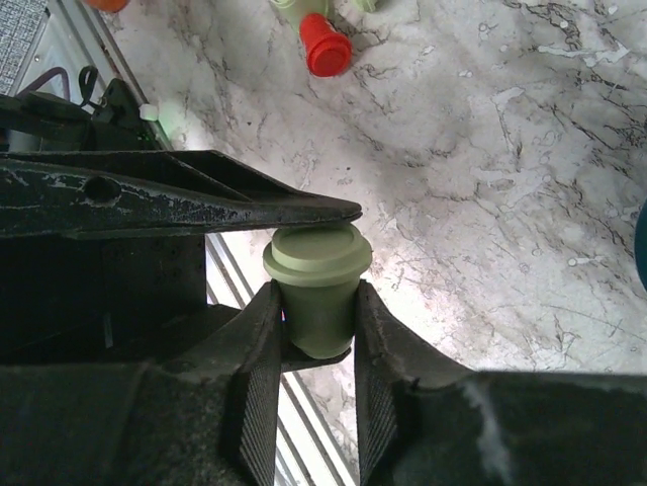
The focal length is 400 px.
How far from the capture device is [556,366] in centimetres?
24.9

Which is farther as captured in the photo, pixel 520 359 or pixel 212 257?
pixel 212 257

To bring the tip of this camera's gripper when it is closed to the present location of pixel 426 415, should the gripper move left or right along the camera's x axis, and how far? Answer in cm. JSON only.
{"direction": "right", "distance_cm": 1.8}

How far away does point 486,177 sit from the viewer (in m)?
0.266

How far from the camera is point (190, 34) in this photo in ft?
1.335

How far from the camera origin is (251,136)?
37.0 cm

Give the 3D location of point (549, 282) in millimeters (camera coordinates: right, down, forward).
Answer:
(141, 24, 249)

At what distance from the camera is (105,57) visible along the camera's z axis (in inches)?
19.09

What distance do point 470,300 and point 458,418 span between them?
0.251 meters

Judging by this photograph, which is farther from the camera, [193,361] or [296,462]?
[296,462]

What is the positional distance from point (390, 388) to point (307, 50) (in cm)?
29.6

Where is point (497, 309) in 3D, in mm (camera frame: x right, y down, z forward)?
(116, 43, 266)

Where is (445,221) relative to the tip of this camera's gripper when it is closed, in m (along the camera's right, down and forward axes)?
(0.090, -0.035, 0.132)

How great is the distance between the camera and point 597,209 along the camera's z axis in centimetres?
23.5

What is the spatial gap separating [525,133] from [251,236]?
24.1 cm

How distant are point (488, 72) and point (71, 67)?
0.536 m

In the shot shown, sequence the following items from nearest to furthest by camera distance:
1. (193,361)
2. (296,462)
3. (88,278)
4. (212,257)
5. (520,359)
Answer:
(193,361) → (88,278) → (520,359) → (296,462) → (212,257)

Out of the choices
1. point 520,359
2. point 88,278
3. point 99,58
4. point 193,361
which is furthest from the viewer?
point 99,58

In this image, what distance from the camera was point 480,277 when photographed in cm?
27.0

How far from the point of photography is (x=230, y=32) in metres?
0.379

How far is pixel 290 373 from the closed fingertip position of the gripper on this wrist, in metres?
0.231

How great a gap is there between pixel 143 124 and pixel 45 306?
367 mm

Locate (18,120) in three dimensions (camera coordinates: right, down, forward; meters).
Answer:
(-0.254, -0.103, 0.325)

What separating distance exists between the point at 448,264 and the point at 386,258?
0.047 meters

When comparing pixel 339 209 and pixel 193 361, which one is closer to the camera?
pixel 193 361

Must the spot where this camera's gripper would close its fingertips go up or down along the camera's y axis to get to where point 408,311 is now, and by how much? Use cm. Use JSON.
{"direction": "down", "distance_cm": 3.1}

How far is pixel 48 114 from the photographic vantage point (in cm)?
34.6
